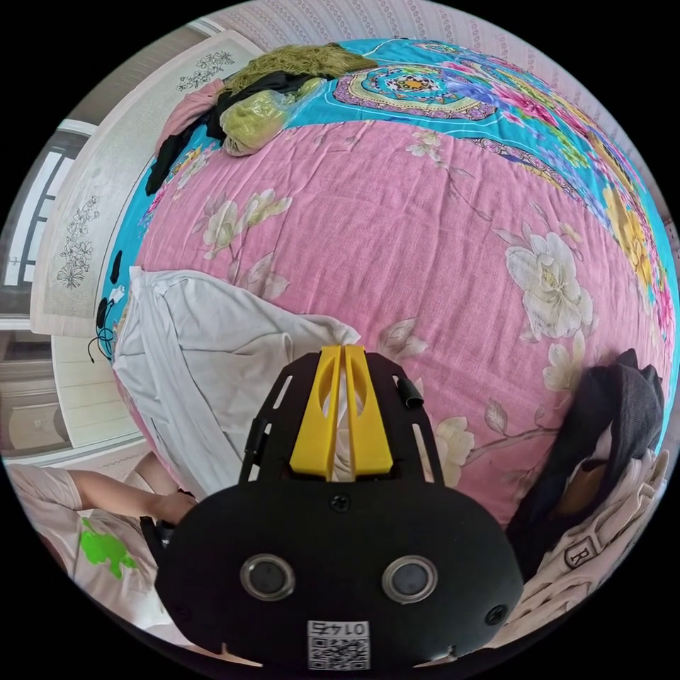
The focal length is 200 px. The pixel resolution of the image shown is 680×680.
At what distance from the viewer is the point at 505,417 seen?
0.151m

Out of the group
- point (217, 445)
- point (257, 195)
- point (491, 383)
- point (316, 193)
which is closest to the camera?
point (491, 383)

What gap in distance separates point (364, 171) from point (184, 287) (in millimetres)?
336

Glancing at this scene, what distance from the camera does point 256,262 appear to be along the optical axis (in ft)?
0.764

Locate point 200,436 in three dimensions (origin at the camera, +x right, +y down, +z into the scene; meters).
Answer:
(-0.242, 0.153, 0.270)

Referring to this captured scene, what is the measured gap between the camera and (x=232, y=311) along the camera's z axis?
9.72 inches

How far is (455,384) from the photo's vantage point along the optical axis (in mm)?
168

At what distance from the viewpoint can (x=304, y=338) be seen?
0.211 m

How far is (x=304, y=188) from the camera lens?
208mm

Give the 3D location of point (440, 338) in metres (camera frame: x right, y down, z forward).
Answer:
(0.092, -0.008, 0.171)

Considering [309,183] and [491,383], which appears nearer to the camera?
[491,383]

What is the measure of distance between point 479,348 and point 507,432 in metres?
0.096

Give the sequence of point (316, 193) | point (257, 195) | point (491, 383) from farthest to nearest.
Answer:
1. point (257, 195)
2. point (316, 193)
3. point (491, 383)

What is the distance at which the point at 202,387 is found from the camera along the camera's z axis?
0.270 m

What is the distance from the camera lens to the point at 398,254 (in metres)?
0.178

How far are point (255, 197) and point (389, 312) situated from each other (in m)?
0.265

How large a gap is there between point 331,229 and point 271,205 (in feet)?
0.362

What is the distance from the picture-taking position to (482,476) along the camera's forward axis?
0.517ft

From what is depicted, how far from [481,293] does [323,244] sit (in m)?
0.170

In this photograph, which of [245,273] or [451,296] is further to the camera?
[245,273]

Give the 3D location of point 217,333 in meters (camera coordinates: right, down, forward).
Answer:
(-0.179, -0.021, 0.252)

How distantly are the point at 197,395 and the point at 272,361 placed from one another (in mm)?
186

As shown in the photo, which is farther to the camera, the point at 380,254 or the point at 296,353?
the point at 296,353
